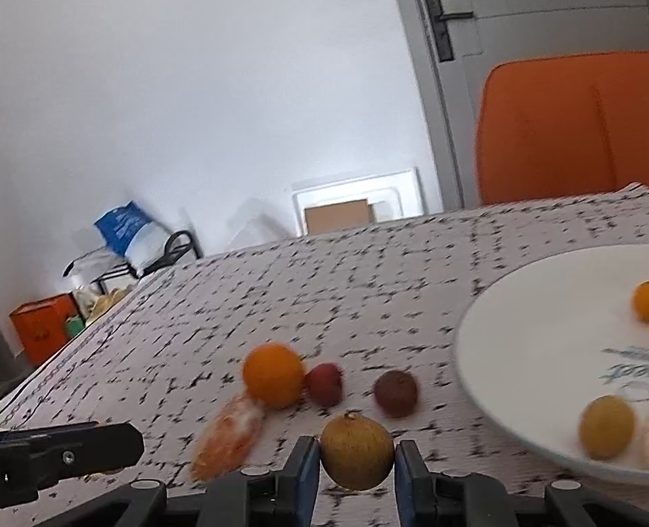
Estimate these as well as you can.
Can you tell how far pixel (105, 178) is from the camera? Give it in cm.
210.4

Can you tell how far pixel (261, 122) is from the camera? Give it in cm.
185.0

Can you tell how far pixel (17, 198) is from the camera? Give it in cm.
225.4

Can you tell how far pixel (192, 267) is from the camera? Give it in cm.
65.5

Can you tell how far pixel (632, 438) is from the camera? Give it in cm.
18.0

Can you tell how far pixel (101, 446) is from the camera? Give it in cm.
16.1

